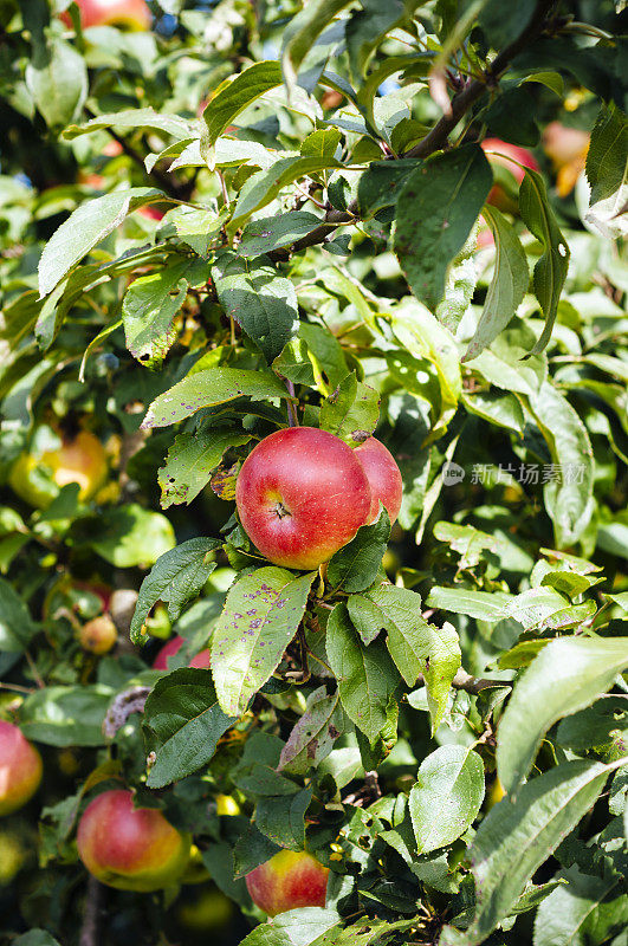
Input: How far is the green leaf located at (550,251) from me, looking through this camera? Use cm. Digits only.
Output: 54.9
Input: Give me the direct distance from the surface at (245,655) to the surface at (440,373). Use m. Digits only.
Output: 0.239
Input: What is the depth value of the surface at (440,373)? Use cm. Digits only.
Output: 66.4
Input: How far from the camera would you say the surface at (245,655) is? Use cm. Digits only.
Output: 51.4
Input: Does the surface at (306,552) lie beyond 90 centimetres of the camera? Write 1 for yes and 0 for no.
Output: 0
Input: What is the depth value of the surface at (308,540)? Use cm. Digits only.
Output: 54.7
